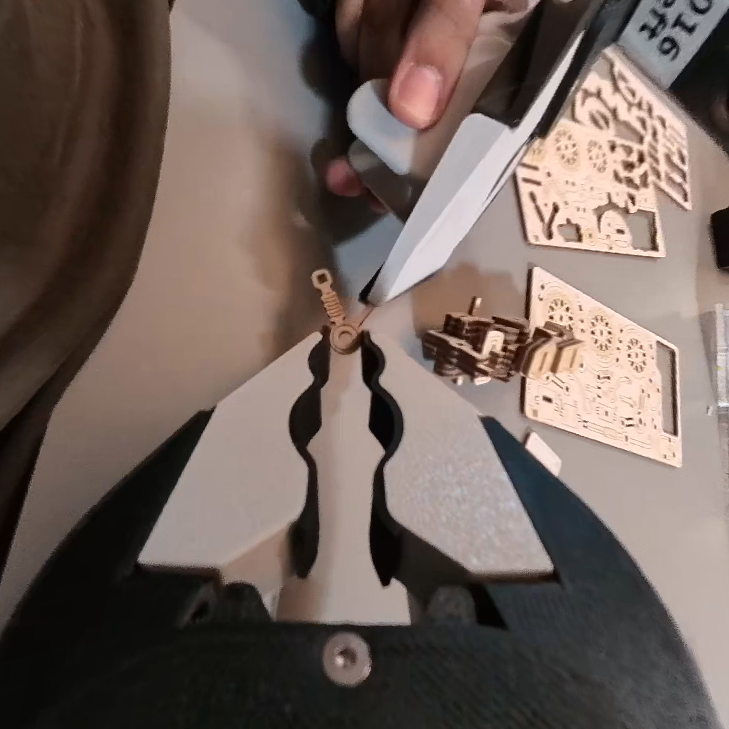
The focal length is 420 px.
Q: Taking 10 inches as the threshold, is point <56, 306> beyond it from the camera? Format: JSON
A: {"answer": false}
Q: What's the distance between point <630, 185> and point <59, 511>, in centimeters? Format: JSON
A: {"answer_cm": 40.4}
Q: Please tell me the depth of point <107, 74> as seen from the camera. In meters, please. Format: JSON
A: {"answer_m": 0.132}
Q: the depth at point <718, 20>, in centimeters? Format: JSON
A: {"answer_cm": 15.3}
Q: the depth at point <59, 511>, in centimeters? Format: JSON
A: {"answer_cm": 11.6}
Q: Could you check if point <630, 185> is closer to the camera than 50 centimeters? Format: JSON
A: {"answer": true}
